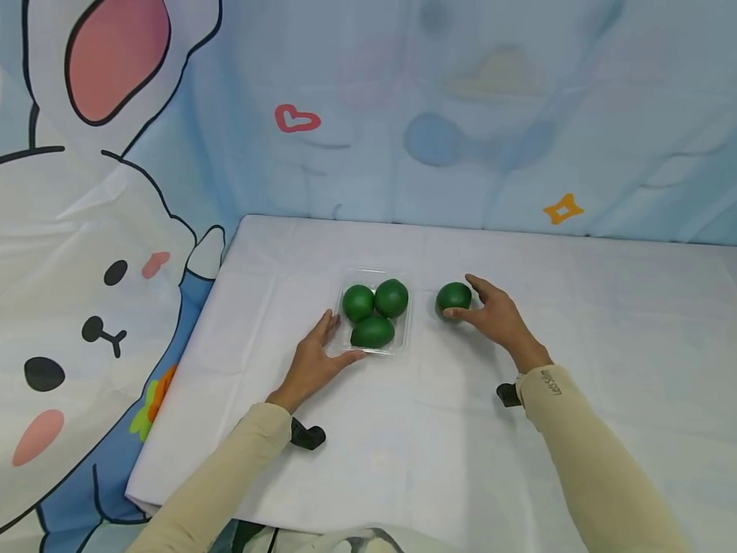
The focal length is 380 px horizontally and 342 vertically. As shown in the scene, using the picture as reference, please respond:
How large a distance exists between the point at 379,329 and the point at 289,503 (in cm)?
30.1

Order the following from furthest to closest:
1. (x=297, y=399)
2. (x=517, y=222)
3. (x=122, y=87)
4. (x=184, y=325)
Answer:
(x=517, y=222)
(x=184, y=325)
(x=297, y=399)
(x=122, y=87)

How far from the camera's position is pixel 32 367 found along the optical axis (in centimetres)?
34.1

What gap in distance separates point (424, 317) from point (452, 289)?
0.234 ft

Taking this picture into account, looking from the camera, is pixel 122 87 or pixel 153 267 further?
pixel 153 267

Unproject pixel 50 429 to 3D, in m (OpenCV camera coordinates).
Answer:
(-0.310, 0.167, 0.341)

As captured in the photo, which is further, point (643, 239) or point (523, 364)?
point (643, 239)

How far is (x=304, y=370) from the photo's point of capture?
1.712 feet

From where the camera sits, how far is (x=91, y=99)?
37.0cm

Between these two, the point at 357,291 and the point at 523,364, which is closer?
the point at 523,364

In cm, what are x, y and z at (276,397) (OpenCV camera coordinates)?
(-12.6, 18.5, 50.7)

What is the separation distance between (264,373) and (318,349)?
13.0 cm

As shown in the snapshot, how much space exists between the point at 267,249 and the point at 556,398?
1.877 ft

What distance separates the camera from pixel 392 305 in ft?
2.036

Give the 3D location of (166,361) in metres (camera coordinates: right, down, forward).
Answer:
(-0.317, 0.149, 0.565)

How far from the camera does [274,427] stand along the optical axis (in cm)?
46.5

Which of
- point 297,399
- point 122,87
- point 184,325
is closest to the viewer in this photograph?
point 122,87

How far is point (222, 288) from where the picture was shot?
70.5 centimetres

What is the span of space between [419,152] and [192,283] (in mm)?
460

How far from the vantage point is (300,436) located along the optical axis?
1.620 ft

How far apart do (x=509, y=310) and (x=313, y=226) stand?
0.440 metres

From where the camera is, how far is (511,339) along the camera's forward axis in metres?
0.540

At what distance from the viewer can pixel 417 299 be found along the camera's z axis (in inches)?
27.30
